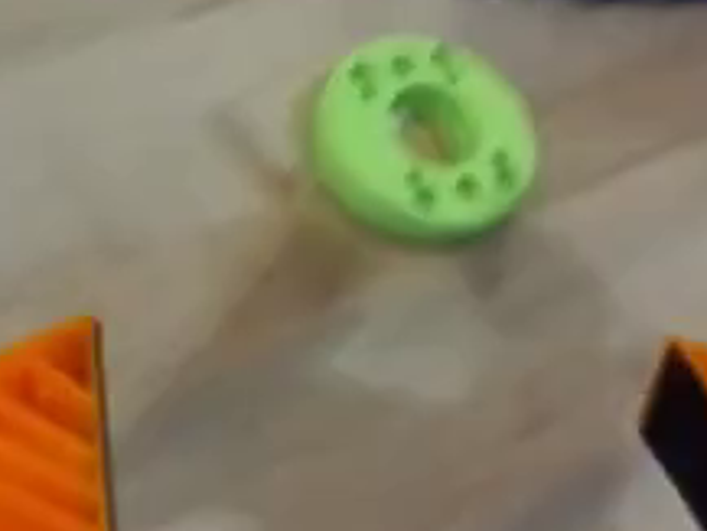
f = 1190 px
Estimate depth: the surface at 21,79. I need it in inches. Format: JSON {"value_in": 17.9}
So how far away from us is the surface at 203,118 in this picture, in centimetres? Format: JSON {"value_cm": 47.9}
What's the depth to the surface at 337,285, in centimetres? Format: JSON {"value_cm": 46.3}
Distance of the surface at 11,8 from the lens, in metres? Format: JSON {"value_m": 0.471}
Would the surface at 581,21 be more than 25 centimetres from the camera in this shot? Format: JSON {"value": true}
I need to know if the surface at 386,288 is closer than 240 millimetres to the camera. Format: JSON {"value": false}
